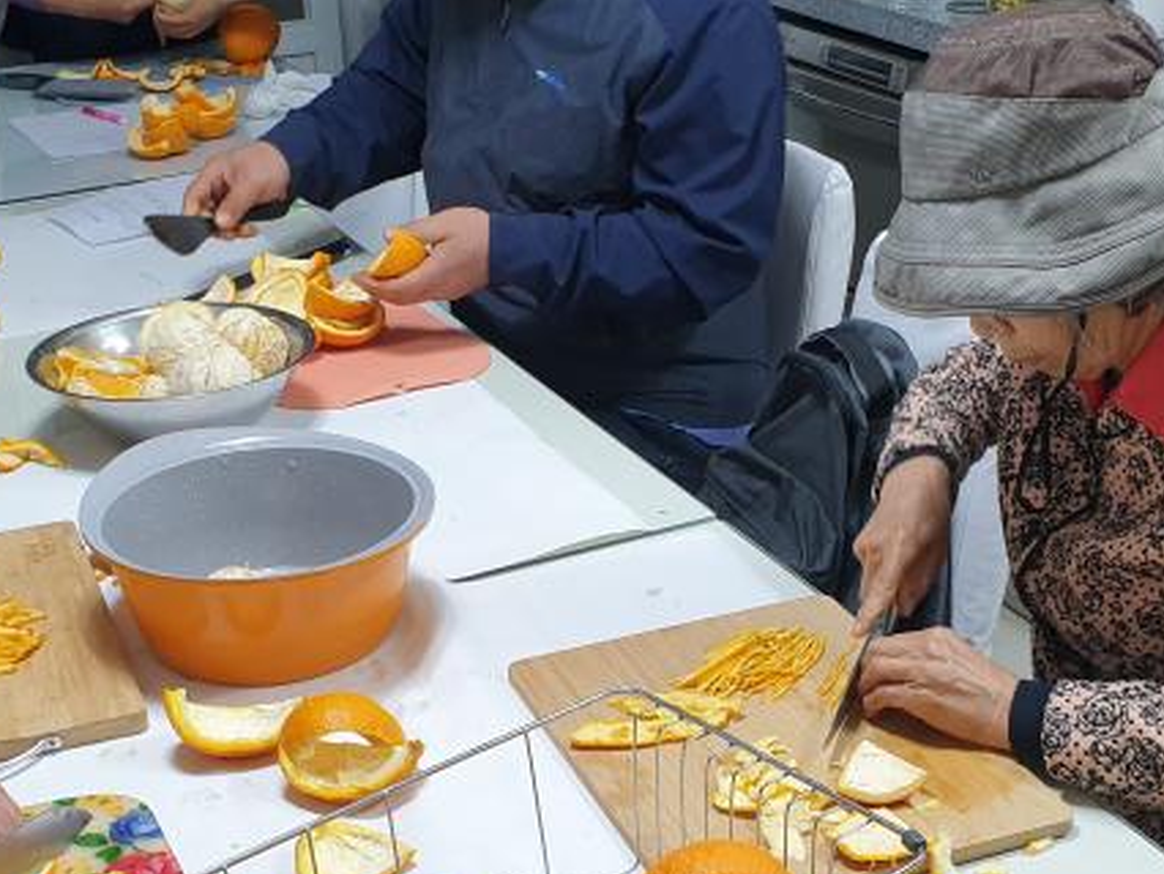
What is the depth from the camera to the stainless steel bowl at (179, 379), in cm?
195.6
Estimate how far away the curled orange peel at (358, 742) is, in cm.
138.6
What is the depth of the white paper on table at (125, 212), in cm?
280.7
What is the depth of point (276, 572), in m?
1.637
